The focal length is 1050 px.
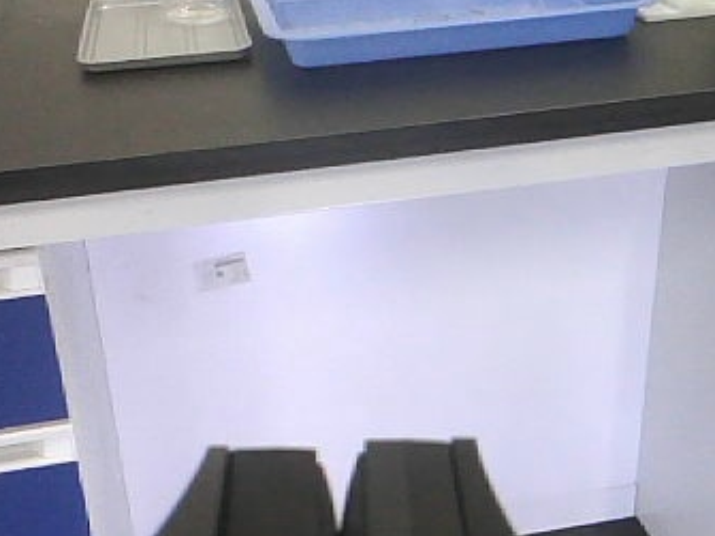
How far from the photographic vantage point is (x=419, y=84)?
797mm

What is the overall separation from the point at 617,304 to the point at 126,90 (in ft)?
2.302

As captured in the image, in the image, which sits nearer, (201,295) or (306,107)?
(306,107)

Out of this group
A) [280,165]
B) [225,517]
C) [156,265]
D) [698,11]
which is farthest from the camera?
[156,265]

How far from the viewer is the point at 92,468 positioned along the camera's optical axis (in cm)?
89.8

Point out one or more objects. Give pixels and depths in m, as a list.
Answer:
- grey tray [120,39]: 0.934 m

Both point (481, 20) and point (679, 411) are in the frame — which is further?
point (679, 411)

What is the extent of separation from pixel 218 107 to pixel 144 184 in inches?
3.95

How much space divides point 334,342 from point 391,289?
0.092 m

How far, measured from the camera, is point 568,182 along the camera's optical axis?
1190 millimetres

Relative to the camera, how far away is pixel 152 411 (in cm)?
120.4

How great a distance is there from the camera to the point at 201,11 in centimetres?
96.2

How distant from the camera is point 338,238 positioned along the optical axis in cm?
115.6

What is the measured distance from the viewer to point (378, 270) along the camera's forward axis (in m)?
1.186

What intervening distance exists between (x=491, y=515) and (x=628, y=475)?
1.358 meters

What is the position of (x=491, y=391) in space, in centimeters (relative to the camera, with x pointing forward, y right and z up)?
(129.3, 16.4, -15.2)

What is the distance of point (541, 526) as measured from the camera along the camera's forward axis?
1.406 meters

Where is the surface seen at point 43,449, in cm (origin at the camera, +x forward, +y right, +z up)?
(79.3, -23.7, -13.7)
